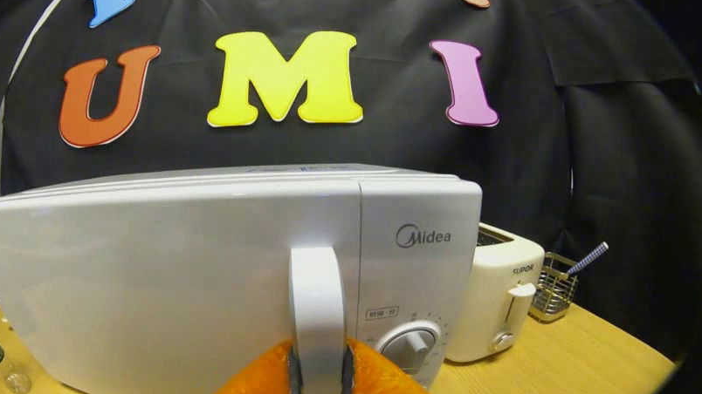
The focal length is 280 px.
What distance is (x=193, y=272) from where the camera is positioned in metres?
0.109

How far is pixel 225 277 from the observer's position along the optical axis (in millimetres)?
113

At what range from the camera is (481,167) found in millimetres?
659

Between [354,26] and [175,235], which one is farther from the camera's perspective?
[354,26]

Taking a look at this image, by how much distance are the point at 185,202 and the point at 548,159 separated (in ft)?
2.920

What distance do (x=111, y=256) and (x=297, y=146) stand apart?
498mm

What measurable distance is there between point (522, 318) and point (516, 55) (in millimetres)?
849

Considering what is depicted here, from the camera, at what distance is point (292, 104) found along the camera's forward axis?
0.564 metres

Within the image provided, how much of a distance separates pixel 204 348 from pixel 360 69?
65.9cm

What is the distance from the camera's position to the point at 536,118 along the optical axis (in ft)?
2.200

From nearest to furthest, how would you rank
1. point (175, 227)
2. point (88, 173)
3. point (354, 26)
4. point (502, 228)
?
point (175, 227), point (88, 173), point (354, 26), point (502, 228)

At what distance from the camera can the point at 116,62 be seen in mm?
420

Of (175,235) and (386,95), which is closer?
(175,235)

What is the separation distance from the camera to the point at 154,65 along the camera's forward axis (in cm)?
45.9

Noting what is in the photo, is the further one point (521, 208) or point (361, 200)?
point (521, 208)

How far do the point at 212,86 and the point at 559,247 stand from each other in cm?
107.4

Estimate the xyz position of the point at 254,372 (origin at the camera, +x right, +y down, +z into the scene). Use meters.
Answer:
(-0.038, 0.081, 0.087)

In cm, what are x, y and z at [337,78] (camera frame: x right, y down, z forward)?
(-2.5, -31.1, 58.6)

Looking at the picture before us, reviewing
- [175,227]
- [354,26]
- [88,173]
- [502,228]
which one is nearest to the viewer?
[175,227]

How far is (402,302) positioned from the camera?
0.441 feet

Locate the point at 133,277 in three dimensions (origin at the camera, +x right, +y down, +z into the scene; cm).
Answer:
(-10.8, 4.4, 10.2)

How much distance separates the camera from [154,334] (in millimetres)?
106

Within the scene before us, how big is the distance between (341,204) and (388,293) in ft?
0.188
